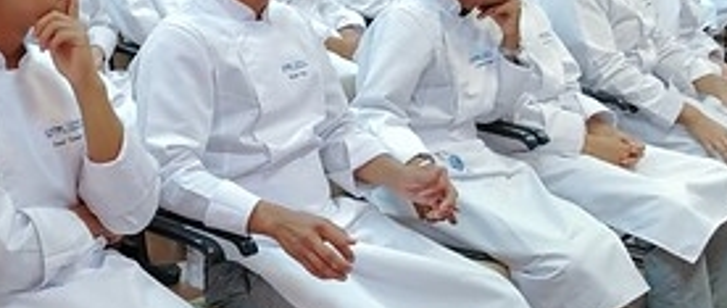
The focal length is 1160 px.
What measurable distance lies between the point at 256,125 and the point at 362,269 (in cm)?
33

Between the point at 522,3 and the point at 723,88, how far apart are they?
0.91 metres

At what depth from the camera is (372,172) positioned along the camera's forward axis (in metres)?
2.24

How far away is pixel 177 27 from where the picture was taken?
203cm

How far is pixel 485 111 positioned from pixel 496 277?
618 millimetres

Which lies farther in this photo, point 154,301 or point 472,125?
point 472,125

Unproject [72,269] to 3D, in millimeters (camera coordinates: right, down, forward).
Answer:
(-426, 170, 1664)

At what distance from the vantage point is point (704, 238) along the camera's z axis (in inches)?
102

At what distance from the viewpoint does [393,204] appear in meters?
2.35

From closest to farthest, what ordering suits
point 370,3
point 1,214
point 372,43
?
1. point 1,214
2. point 372,43
3. point 370,3

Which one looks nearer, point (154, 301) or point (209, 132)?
point (154, 301)

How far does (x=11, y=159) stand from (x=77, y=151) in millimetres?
115

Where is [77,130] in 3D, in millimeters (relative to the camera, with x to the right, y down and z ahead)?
(-437, -36, 1738)

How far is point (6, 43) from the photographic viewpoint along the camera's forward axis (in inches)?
65.8

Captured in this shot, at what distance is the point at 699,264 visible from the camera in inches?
104

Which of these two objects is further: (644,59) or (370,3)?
(370,3)

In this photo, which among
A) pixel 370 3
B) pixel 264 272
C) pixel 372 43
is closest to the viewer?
pixel 264 272

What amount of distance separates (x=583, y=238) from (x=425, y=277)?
48 cm

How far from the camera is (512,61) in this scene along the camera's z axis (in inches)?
103

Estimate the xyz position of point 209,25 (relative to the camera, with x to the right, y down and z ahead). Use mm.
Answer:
(-277, -232, 2070)

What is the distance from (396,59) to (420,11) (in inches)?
4.9

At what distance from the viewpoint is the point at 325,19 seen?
4.62 metres

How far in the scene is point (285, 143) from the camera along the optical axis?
2126 millimetres
